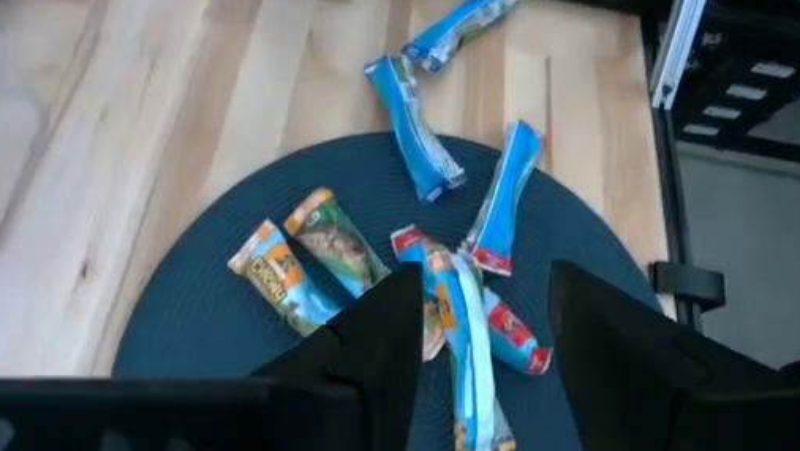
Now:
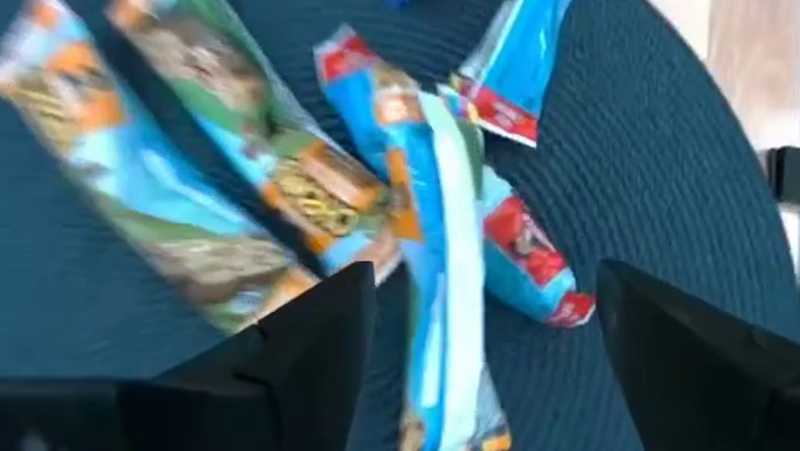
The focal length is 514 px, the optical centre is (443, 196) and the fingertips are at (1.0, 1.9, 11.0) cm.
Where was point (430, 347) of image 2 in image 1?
[465, 383]
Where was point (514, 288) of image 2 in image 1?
[506, 351]
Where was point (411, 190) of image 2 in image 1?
[449, 302]
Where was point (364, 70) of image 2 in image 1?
[420, 245]
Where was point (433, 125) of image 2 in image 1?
[457, 268]
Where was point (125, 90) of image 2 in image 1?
[299, 264]
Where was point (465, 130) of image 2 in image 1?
[473, 270]
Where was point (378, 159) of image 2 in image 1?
[431, 289]
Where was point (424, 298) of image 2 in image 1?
[459, 359]
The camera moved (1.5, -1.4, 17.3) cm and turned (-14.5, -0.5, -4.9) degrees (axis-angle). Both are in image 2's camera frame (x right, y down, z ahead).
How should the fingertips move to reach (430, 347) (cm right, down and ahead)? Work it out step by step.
In image 1: (465, 383)
Lens distortion: small
Corrected for the turn = (465, 383) rotated by (14.5, 0.5, 4.9) degrees = (458, 247)
Parallax in y = 247 − 347 = -100 px
Pixels from centre = 247 − 196 = 51 px
Depth = (focal length × move down − pixels from centre × move ahead) ÷ parallax = (514 × (-1.4) − 51 × 17.3) ÷ (-100) = (-719.6 − 882.3) ÷ (-100) = -1601.9 ÷ (-100) = 16.0 cm
Right of the camera = (x − centre x) × depth ÷ focal length = (430 − 443) × 16.0 ÷ 514 = -0.4 cm
Down from the camera = (y − centre y) × depth ÷ focal length = (347 − 196) × 16.0 ÷ 514 = 4.7 cm
From the fingertips = (right, down, depth) − fingertips = (-0.4, 4.7, 16.0) − (1.0, 1.9, 11.0) = (-1.4, 2.8, 5.0) cm
If I closed now, would that point be between the fingertips? no
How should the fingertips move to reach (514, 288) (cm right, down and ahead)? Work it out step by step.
In image 1: (506, 351)
Lens distortion: small
Corrected for the turn = (506, 351) rotated by (14.5, 0.5, 4.9) degrees = (500, 221)
Parallax in y = 221 − 288 = -67 px
Pixels from centre = 221 − 196 = 25 px
Depth = (focal length × move down − pixels from centre × move ahead) ÷ parallax = (514 × (-1.4) − 25 × 17.3) ÷ (-67) = (-719.6 − 432.5) ÷ (-67) = -1152.1 ÷ (-67) = 17.2 cm
Right of the camera = (x − centre x) × depth ÷ focal length = (514 − 443) × 17.2 ÷ 514 = 2.4 cm
Down from the camera = (y − centre y) × depth ÷ focal length = (288 − 196) × 17.2 ÷ 514 = 3.1 cm
From the fingertips = (right, down, depth) − fingertips = (2.4, 3.1, 17.2) − (1.0, 1.9, 11.0) = (1.4, 1.2, 6.2) cm
If I closed now, would that point be between the fingertips? no
